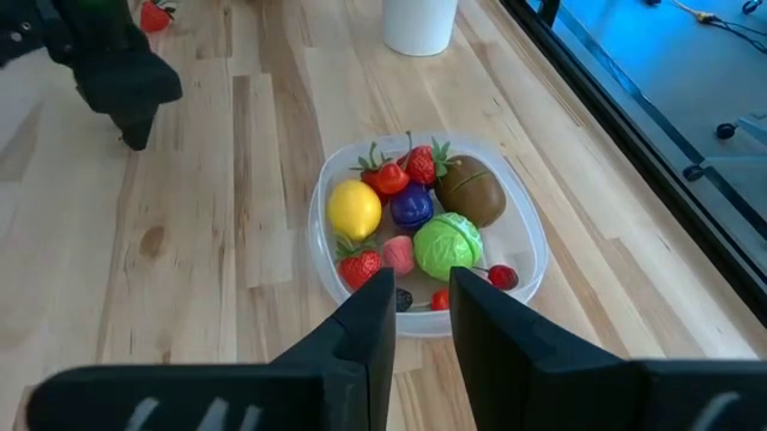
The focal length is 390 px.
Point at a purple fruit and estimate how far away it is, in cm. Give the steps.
Location: (411, 205)
Opposite edges: (394, 222), (428, 195)
Apparent size = √((428 − 394)² + (222 − 195)²) = 43 px
True size ≈ 3.5 cm
Distance from the camera = focal length × true size / apparent size = 390 × 3.5 / 43 = 31.7 cm
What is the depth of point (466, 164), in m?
0.322
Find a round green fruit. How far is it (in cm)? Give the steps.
Location: (448, 240)
Opposite edges: (422, 267), (473, 225)
Apparent size = √((473 − 422)² + (267 − 225)²) = 66 px
True size ≈ 5.0 cm
Distance from the camera = focal length × true size / apparent size = 390 × 5.0 / 66 = 29.5 cm
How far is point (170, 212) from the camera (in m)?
0.337
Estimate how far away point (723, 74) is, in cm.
235.4
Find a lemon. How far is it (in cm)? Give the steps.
Location: (352, 202)
Opposite edges: (330, 196), (378, 222)
Apparent size = √((378 − 330)² + (222 − 196)²) = 55 px
True size ≈ 4.4 cm
Distance from the camera = focal length × true size / apparent size = 390 × 4.4 / 55 = 31.2 cm
